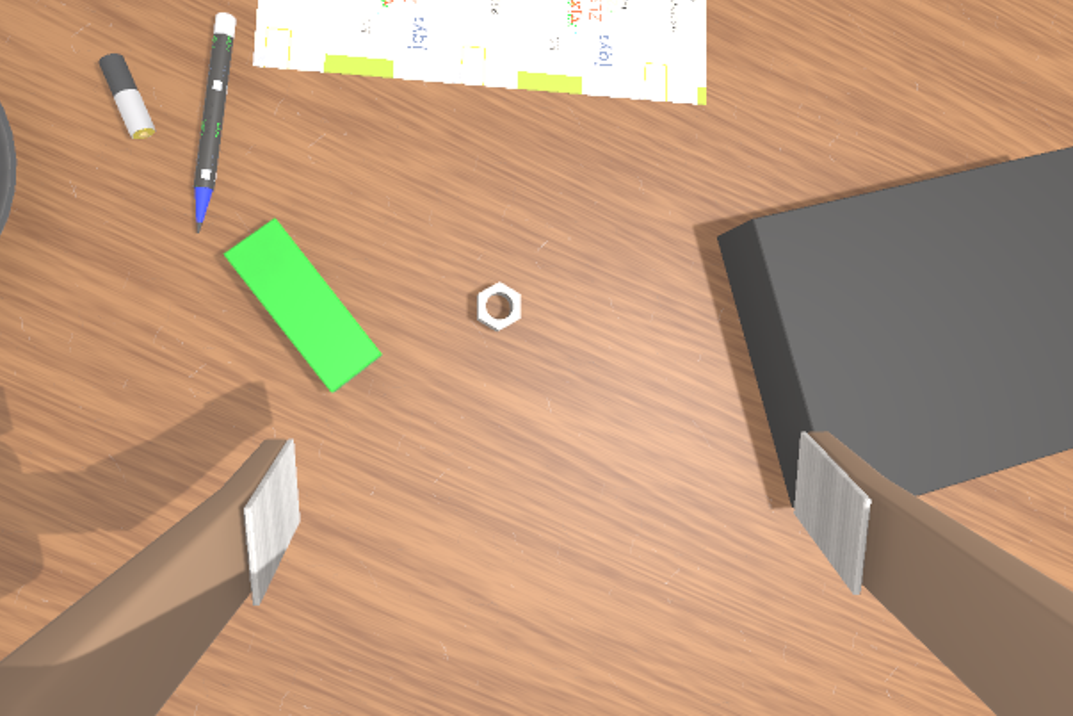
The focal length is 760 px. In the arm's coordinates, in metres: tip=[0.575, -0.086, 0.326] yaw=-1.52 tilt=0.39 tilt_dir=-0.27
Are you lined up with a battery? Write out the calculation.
Battery: at (127, 97)
Going straight down, the gripper lands at: (453, 423)
Offset right in the image ≈ -0.192 m
Offset up in the image ≈ 0.194 m
Image right, in the arm's axes = (cos(yaw), sin(yaw)) = (cos(-1.52), sin(-1.52)) = (0.051, -0.999)
Image up, in the arm's axes = (-sin(yaw), cos(yaw)) = (0.999, 0.051)
Move = offset right × image right + offset up × image up = -0.192 × (0.051, -0.999) + 0.194 × (0.999, 0.051) = (0.184, 0.202) m
Goal = tip + move = (0.575, -0.086) + (0.184, 0.202) = (0.759, 0.116) m
Distance to move = √(0.184² + 0.202²) = 0.273 m
Lined up (within 0.02 m)? 0.273 ≥ 0.02, so no
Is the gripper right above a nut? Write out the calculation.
Nut: at (508, 296)
Going straight down, the gripper lands at: (453, 423)
Offset right in the image ≈ 0.033 m
Offset up in the image ≈ 0.077 m
Image right, in the arm's axes = (cos(yaw), sin(yaw)) = (cos(-1.52), sin(-1.52)) = (0.051, -0.999)
Image up, in the arm's axes = (-sin(yaw), cos(yaw)) = (0.999, 0.051)
Move = offset right × image right + offset up × image up = 0.033 × (0.051, -0.999) + 0.077 × (0.999, 0.051) = (0.079, -0.029) m
Goal = tip + move = (0.575, -0.086) + (0.079, -0.029) = (0.654, -0.115) m
Distance to move = √(0.079² + (-0.029)²) = 0.084 m
Lined up (within 0.02 m)? 0.084 ≥ 0.02, so no
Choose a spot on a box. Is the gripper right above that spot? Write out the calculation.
Box: at (945, 323)
Going straight down, the gripper lands at: (453, 423)
Offset right in the image ≈ 0.294 m
Offset up in the image ≈ 0.056 m
Image right, in the arm's axes = (cos(yaw), sin(yaw)) = (cos(-1.52), sin(-1.52)) = (0.051, -0.999)
Image up, in the arm's axes = (-sin(yaw), cos(yaw)) = (0.999, 0.051)
Move = offset right × image right + offset up × image up = 0.294 × (0.051, -0.999) + 0.056 × (0.999, 0.051) = (0.071, -0.291) m
Goal = tip + move = (0.575, -0.086) + (0.071, -0.291) = (0.646, -0.377) m
Distance to move = √(0.071² + (-0.291)²) = 0.300 m
Lined up (within 0.02 m)? 0.300 ≥ 0.02, so no
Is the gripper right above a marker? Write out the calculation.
Marker: at (214, 113)
Going straight down, the gripper lands at: (453, 423)
Offset right in the image ≈ -0.144 m
Offset up in the image ≈ 0.188 m
Image right, in the arm's axes = (cos(yaw), sin(yaw)) = (cos(-1.52), sin(-1.52)) = (0.051, -0.999)
Image up, in the arm's axes = (-sin(yaw), cos(yaw)) = (0.999, 0.051)
Move = offset right × image right + offset up × image up = -0.144 × (0.051, -0.999) + 0.188 × (0.999, 0.051) = (0.180, 0.153) m
Goal = tip + move = (0.575, -0.086) + (0.180, 0.153) = (0.755, 0.067) m
Distance to move = √(0.180² + 0.153²) = 0.236 m
Lined up (within 0.02 m)? 0.236 ≥ 0.02, so no
